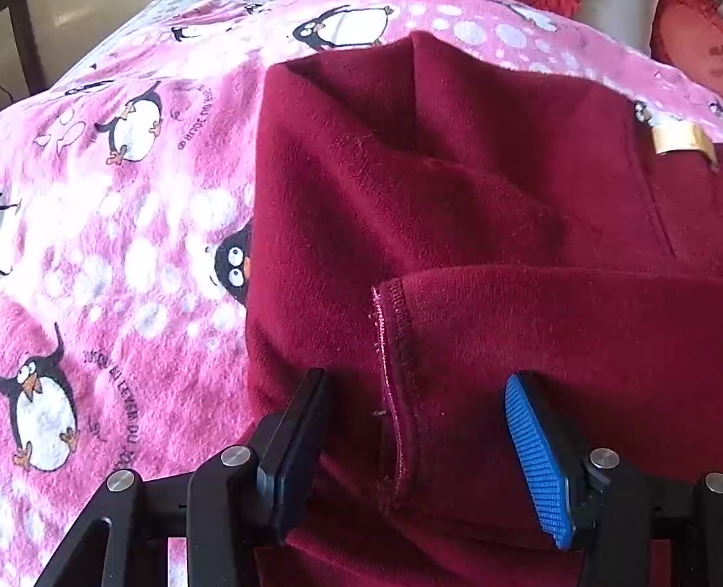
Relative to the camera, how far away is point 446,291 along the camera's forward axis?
0.102 metres

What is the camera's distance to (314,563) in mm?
103

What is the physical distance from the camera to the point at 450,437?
0.326ft

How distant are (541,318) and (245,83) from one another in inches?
6.44

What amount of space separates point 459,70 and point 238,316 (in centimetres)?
11.9

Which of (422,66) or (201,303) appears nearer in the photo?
(422,66)

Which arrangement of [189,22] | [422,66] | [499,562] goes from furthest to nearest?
[189,22], [422,66], [499,562]

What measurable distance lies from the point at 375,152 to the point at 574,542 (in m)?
0.107

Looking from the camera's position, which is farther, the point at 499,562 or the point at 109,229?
the point at 109,229

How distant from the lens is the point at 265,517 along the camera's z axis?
2.69 inches

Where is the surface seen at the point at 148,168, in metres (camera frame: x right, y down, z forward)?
(-0.095, -0.053, 0.155)

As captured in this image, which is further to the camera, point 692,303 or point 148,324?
point 148,324

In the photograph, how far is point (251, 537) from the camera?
0.066 m

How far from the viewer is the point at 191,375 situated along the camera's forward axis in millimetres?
135

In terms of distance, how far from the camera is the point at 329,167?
110mm

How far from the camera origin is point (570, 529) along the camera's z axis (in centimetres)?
5.8

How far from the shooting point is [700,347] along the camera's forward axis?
0.109 m

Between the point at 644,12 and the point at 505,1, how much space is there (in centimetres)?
52.6

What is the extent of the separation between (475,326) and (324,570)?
87 mm

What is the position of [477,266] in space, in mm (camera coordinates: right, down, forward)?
(31, -7, 105)

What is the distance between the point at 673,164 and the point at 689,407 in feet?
0.387

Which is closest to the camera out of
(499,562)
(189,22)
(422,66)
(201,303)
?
(499,562)

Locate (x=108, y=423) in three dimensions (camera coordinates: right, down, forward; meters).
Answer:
(-0.093, 0.046, 0.122)
